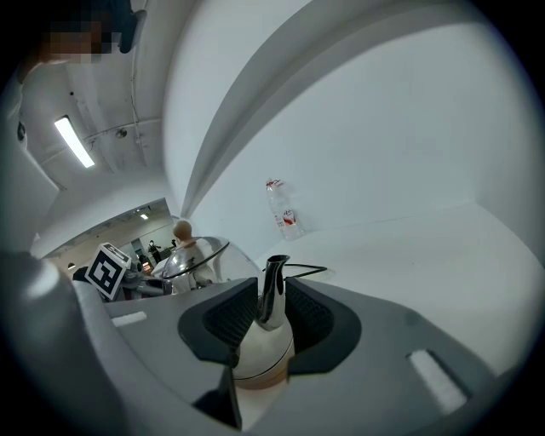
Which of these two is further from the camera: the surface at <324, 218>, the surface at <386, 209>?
The surface at <324, 218>
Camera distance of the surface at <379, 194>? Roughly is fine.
35 centimeters
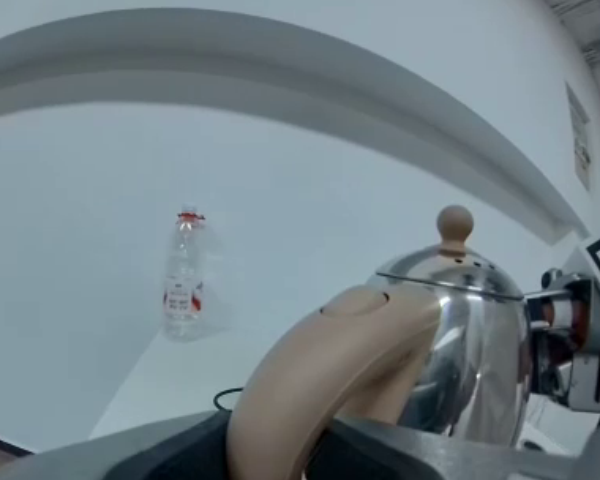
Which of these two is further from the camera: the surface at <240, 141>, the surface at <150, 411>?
The surface at <240, 141>
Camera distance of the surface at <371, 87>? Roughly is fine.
61 centimeters
